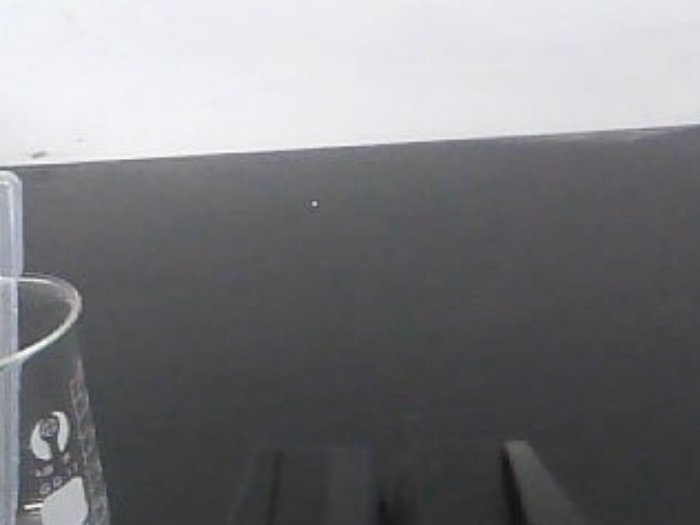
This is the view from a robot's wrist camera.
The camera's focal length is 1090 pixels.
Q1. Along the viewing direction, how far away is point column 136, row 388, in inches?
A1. 21in

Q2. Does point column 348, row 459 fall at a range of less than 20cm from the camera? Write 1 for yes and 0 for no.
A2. 1

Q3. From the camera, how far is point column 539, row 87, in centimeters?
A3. 84cm

